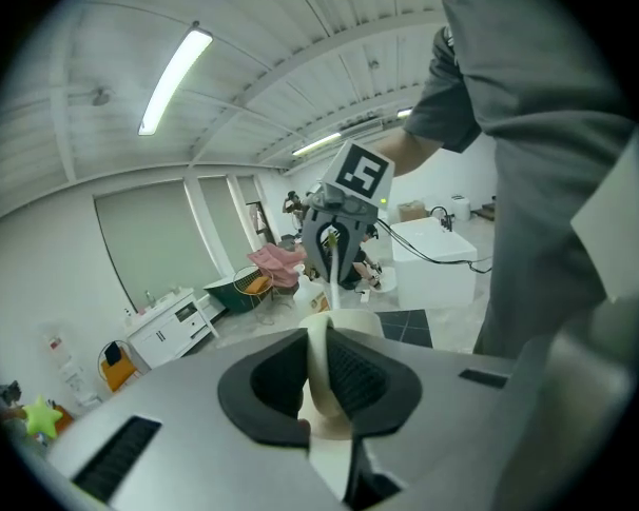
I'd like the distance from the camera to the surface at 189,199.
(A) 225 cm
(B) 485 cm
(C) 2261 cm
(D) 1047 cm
(A) 225 cm
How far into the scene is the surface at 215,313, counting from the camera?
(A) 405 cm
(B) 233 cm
(B) 233 cm
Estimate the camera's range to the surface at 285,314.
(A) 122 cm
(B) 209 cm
(B) 209 cm
